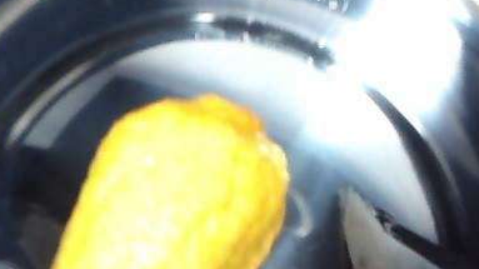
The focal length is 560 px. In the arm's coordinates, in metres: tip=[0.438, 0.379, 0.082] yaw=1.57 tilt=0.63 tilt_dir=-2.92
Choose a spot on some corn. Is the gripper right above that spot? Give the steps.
Corn: at (160, 237)
Going straight down, the gripper lands at: (155, 218)
Gap right in the picture: about 0.005 m
Gap up in the picture: about -0.005 m
Picture right, in the arm's axes = (cos(yaw), sin(yaw)) = (cos(1.57), sin(1.57)) = (0.001, 1.000)
Picture up, in the arm's axes = (-sin(yaw), cos(yaw)) = (-1.000, 0.001)
Move = gap right * picture right + gap up * picture up = 0.005 * (0.001, 1.000) + (-0.005) * (-1.000, 0.001) = (0.005, 0.005) m
Goal = tip + move = (0.438, 0.379) + (0.005, 0.005) = (0.443, 0.384) m
Distance to move = sqrt(0.005^2 + 0.005^2) = 0.007 m
Lined up (within 0.02 m)? 0.007 < 0.02, so yes
